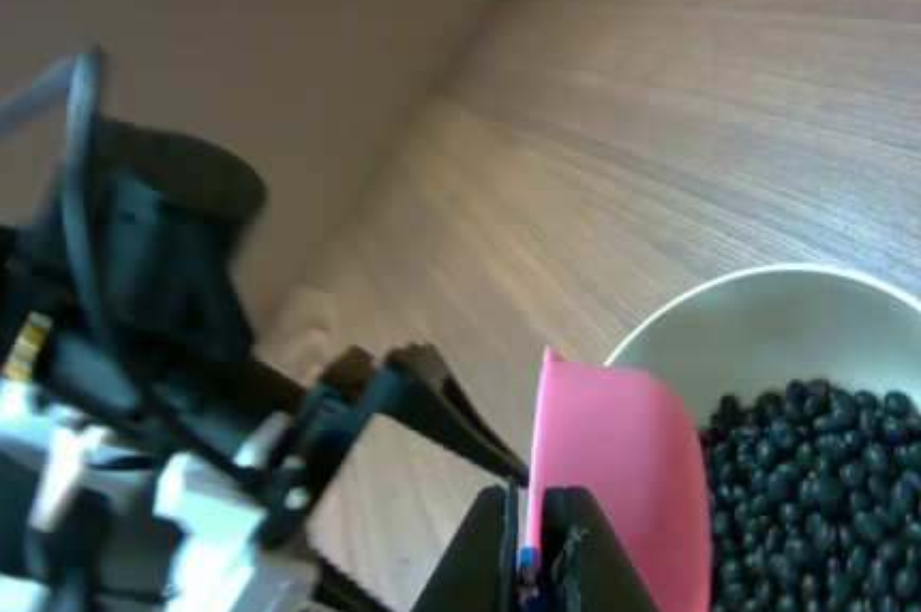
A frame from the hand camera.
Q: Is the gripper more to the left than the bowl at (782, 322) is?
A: yes
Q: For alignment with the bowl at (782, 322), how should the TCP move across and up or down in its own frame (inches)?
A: right by 3.6, then down by 2.3
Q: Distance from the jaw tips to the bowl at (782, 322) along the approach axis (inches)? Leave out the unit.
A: 6.3
